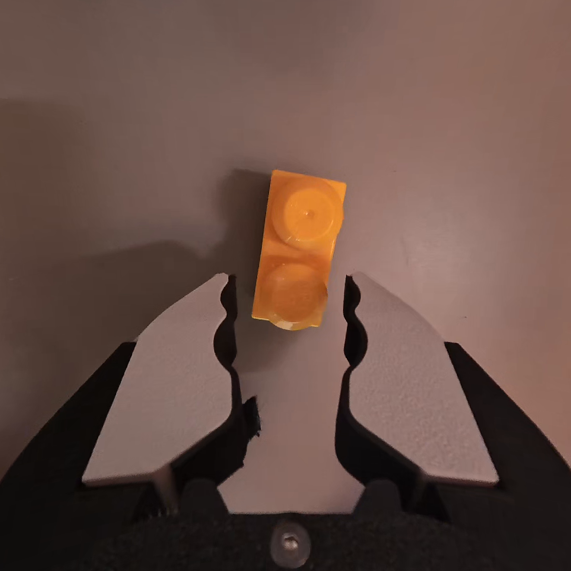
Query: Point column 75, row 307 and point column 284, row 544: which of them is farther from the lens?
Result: Point column 75, row 307 is the more distant one.
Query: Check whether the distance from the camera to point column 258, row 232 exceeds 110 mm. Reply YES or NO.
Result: YES
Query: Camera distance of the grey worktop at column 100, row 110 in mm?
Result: Its depth is about 169 mm.
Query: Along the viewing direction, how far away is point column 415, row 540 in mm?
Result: 48 mm or so.
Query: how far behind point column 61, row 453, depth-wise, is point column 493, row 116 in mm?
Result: 112 mm farther.
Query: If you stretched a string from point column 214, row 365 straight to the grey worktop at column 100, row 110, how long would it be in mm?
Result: About 149 mm, straight-line.
